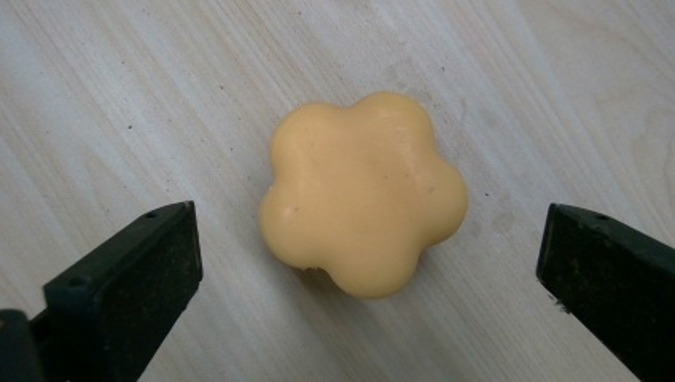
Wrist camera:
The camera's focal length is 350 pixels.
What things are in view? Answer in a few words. A yellow-orange flower-shaped object, black gripper jaws, wood-grain surface
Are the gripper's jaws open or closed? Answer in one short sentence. The gripper's jaws are open.
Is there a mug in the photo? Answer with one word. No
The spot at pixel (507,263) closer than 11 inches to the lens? yes
